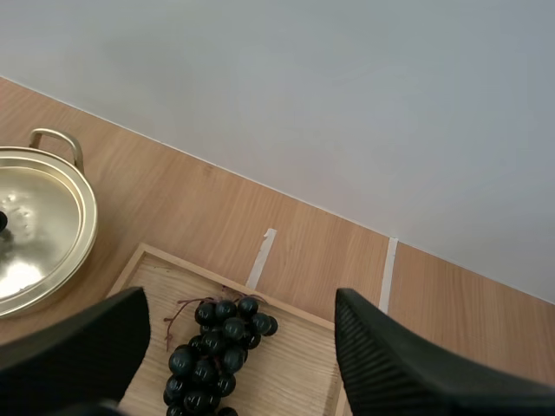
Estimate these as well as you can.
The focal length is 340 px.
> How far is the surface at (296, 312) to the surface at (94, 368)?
29.8 centimetres
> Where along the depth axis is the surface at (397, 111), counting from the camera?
30.6 centimetres
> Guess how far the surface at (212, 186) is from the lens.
44.9 centimetres
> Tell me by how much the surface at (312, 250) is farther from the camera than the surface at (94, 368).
35.1 centimetres
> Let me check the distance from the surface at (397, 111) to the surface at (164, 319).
30.8 centimetres
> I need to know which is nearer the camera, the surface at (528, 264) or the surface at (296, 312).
The surface at (296, 312)
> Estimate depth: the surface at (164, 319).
34.8 centimetres
